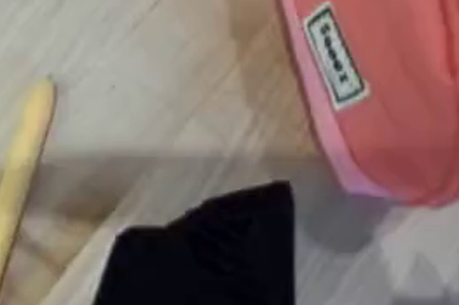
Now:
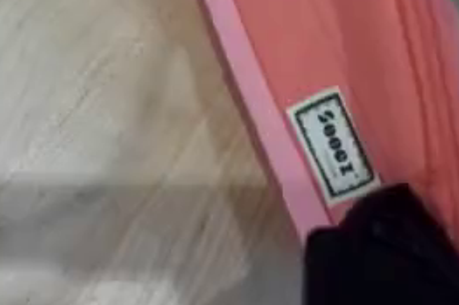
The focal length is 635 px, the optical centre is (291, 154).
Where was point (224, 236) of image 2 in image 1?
[272, 140]
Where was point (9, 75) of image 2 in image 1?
out of view
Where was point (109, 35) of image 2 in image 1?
out of view
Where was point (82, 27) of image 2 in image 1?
out of view
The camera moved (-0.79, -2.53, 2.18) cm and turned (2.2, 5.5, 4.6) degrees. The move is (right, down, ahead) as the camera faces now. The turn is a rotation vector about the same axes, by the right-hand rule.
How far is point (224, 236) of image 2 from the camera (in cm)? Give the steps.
Same point in image 1: (272, 140)
Lens distortion: small
With the camera's turn undone = (272, 140) rotated by (-2.2, -5.5, -4.6) degrees = (211, 168)
Shift in y = 168 − 236 = -68 px
Pixels from centre = 168 − 154 = 14 px
Depth = (focal length × move down − pixels from centre × move ahead) ÷ shift = (635 × (-2.53) − 14 × 2.18) ÷ (-68) = (-1606.55 − 30.52) ÷ (-68) = -1637.07 ÷ (-68) = 24.1 cm
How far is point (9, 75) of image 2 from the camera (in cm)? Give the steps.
Same point in image 1: out of view, so can't triangulate
Depth by eye ≈ 23.4 cm
